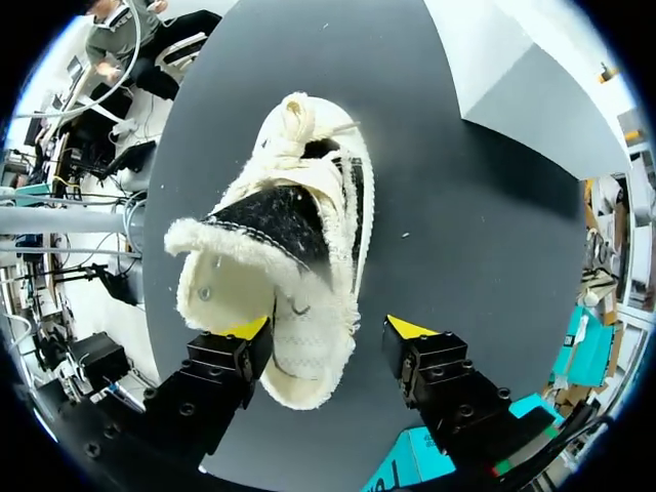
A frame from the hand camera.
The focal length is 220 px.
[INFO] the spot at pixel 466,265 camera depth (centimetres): 18.1
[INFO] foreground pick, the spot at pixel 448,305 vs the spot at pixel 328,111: spot at pixel 328,111
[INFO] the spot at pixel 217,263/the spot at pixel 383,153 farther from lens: spot at pixel 383,153
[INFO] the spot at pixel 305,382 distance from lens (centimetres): 17.5
